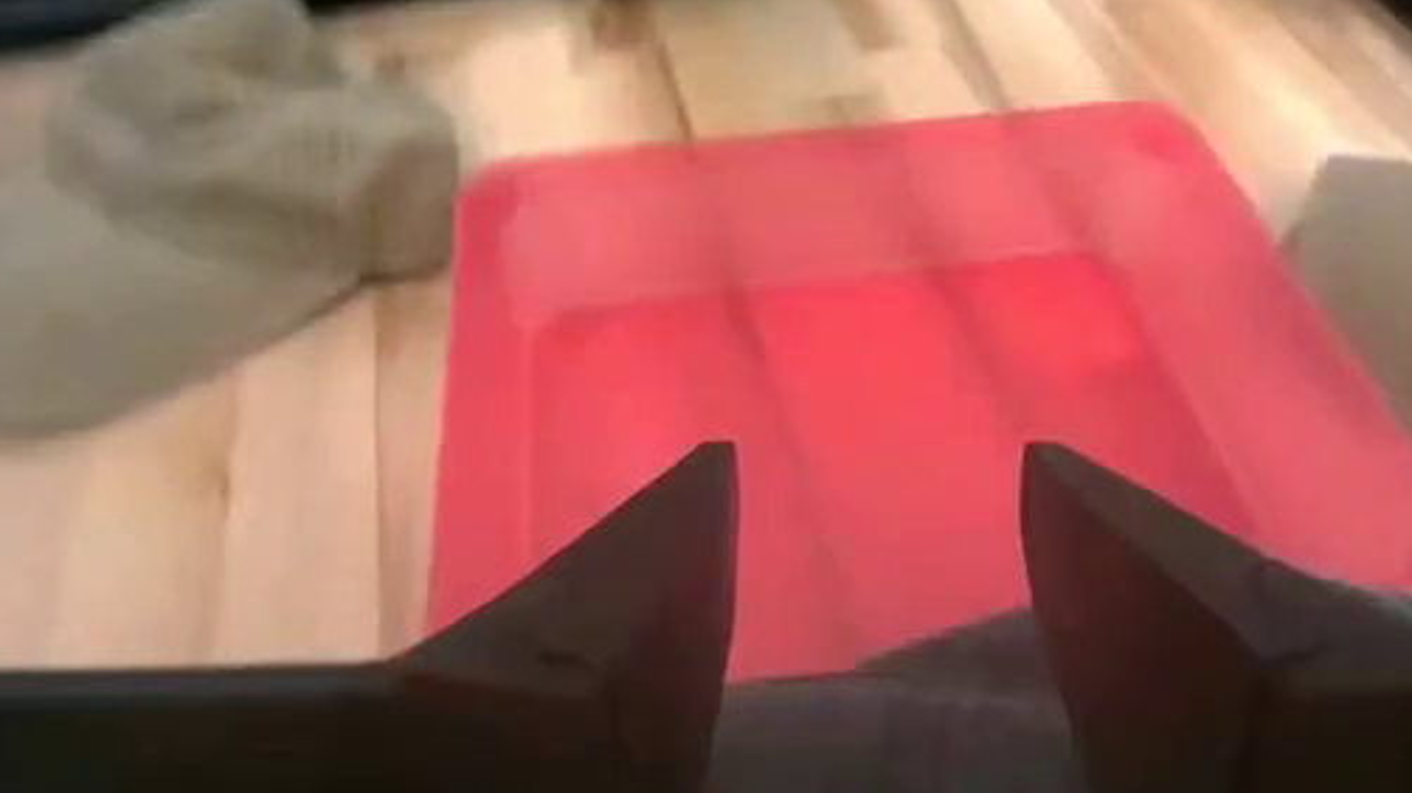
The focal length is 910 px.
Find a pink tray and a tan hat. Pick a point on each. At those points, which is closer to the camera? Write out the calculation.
Pink tray: at (881, 302), depth: about 35.3 cm
Tan hat: at (237, 189), depth: about 31.6 cm
Compare the depths: 31.6 < 35.3
Closer to the camera: tan hat
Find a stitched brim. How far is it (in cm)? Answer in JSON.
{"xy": [74, 319], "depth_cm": 30.5}
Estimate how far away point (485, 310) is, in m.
0.284
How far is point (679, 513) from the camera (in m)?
0.082
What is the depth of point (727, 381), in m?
0.329
